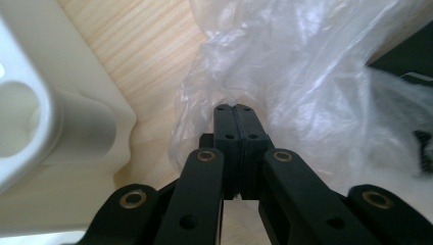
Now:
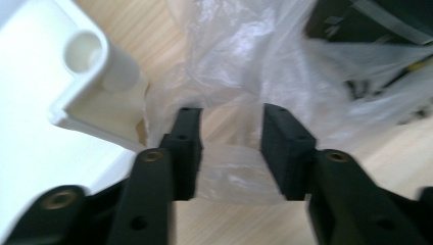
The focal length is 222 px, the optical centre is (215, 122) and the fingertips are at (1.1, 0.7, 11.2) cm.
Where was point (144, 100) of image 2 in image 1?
[128, 144]
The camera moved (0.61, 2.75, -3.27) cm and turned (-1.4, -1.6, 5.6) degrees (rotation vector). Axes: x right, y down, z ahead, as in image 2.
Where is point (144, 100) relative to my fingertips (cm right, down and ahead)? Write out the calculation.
Same point in image 1: (128, 144)
Lens distortion: small
Corrected for the turn = (128, 144) rotated by (1.4, 1.6, -5.6) degrees = (138, 146)
Disparity in y = 146 - 100 = 46 px
Pixels from centre = 146 - 122 = 24 px
Depth = (focal length * move down - pixels from centre * move ahead) / disparity = (222 * 2.75 - 24 * (-3.27)) / 46 = (610.5 - (-78.48)) / 46 = 688.98 / 46 = 15.0 cm
Right of the camera = (x - centre x) * depth / focal length = (144 - 215) * 15.0 / 222 = -4.8 cm
Down from the camera = (y - centre y) * depth / focal length = (100 - 122) * 15.0 / 222 = -1.5 cm
From the fingertips = (right, down, depth) - fingertips = (-4.8, -1.5, 15.0) - (1.1, 0.7, 11.2) = (-5.9, -2.2, 3.8) cm
Would closing now pinch that exact spot? no
